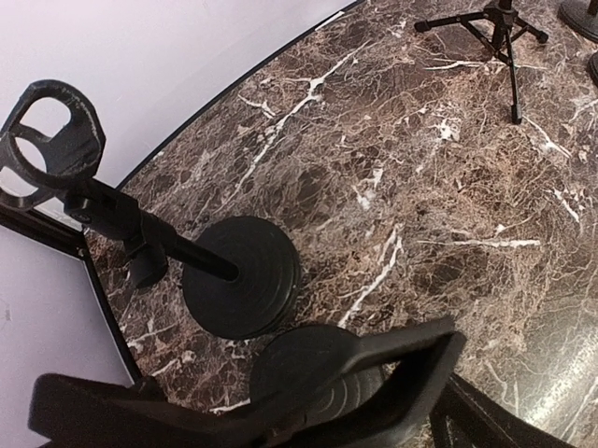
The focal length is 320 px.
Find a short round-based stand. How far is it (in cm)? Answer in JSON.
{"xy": [246, 307], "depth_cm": 26.1}
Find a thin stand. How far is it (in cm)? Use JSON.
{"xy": [501, 13], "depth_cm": 23.6}
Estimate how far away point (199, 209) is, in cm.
33.2
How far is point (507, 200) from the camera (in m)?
0.25
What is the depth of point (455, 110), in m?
0.29
